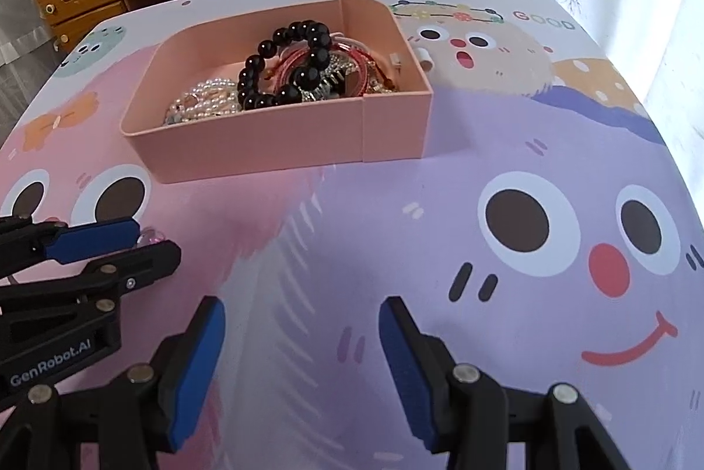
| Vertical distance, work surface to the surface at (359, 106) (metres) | 0.043 |
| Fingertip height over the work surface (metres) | 0.034 |
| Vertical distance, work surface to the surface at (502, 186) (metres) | 0.000 |
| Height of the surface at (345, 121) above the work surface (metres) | 0.034 |
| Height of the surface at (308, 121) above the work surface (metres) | 0.036 |
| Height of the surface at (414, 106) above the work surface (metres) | 0.041 |
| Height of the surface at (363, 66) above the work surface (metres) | 0.032 |
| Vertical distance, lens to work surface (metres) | 0.161 |
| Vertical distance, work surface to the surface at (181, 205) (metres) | 0.000 |
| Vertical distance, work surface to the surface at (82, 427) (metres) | 0.089 |
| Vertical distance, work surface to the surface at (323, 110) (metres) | 0.043 |
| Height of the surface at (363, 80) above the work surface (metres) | 0.027 |
